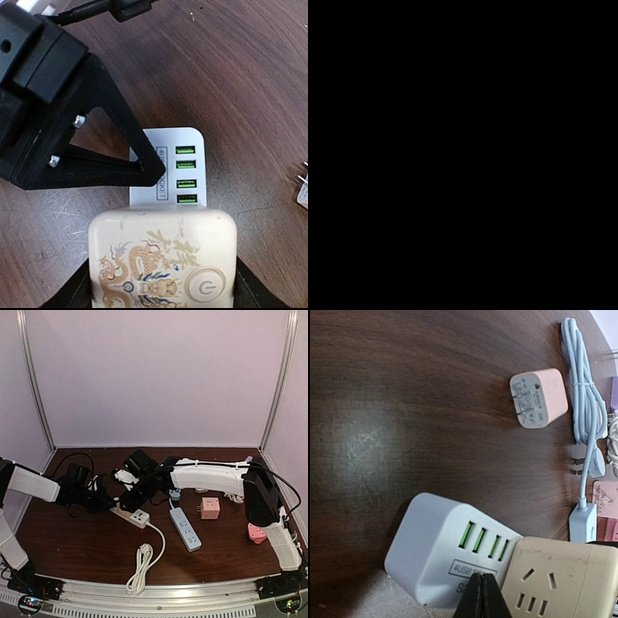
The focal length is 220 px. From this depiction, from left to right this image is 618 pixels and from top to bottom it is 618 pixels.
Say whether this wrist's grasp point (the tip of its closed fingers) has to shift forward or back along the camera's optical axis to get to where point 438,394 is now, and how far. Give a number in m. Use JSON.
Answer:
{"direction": "forward", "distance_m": 0.023}

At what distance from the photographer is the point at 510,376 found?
15.6cm

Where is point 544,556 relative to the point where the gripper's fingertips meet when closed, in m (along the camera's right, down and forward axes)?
(0.032, -0.010, 0.004)

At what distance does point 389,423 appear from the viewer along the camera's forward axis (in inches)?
3.81

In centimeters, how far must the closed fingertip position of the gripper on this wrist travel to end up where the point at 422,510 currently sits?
4.4

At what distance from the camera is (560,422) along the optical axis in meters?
0.22

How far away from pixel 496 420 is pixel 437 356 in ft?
0.19

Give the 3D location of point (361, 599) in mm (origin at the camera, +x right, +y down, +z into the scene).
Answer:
(-52, 66, 85)

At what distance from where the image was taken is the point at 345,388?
0.267 ft

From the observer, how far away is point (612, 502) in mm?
291

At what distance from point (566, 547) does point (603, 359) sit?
1.732 ft

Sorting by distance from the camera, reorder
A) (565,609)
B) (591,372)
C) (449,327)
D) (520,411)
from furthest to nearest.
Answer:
(591,372) > (520,411) > (449,327) > (565,609)

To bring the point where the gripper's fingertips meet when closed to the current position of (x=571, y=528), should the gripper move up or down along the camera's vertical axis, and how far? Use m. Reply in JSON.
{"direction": "down", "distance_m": 0.028}

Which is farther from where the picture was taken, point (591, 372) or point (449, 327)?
point (591, 372)

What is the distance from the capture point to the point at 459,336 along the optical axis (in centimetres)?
12.1

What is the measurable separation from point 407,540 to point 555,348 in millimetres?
248

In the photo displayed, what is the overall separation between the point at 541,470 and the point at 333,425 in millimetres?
169

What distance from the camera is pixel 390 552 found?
0.09 metres

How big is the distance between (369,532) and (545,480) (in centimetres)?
16.2

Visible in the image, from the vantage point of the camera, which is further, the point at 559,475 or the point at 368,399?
the point at 559,475

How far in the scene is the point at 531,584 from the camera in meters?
0.09

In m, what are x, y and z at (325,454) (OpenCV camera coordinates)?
(-0.058, -0.004, 0.077)

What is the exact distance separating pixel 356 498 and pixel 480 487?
77 mm

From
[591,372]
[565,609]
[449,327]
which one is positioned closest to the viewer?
[565,609]

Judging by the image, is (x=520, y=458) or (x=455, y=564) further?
(x=520, y=458)

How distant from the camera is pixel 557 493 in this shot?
21.7 centimetres

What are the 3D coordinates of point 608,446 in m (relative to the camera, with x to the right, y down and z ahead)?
(0.315, -0.041, 0.398)
